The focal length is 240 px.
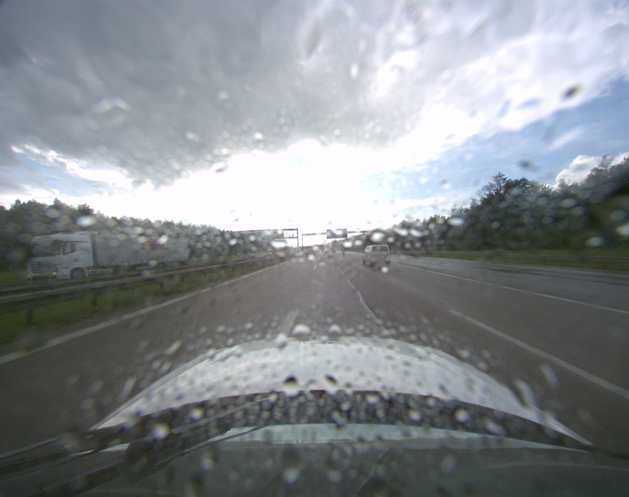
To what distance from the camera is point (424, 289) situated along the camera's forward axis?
8.35 m

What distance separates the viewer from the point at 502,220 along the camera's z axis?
39.7 m

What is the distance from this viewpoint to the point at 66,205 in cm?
4614

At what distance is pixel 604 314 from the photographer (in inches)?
196

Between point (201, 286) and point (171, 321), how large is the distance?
522 centimetres

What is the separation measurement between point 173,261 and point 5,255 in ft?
130

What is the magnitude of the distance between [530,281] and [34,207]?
215 ft

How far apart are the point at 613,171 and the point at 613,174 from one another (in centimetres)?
74

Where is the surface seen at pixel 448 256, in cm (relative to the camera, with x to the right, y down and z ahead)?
(1821, 129, 3306)

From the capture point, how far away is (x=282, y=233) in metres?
73.7

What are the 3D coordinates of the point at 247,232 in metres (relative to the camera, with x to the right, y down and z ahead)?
(-22.58, -4.42, 74.14)

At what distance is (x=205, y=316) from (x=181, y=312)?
0.98 meters

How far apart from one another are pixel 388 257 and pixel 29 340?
59.0 feet

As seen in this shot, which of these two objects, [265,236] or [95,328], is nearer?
[95,328]

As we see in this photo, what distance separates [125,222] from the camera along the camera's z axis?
207 ft

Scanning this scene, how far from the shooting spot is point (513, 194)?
1588 inches

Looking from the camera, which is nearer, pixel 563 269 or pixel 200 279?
pixel 200 279

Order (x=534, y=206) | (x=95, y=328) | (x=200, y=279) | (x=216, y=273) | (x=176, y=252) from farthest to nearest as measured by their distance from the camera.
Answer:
1. (x=534, y=206)
2. (x=176, y=252)
3. (x=216, y=273)
4. (x=200, y=279)
5. (x=95, y=328)

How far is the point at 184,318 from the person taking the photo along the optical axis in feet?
17.4

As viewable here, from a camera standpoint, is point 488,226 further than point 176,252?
Yes

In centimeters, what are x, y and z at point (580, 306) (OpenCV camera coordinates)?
(626, 141, 564)

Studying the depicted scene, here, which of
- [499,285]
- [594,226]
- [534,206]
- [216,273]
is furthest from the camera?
[534,206]

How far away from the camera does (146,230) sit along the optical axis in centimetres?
6658
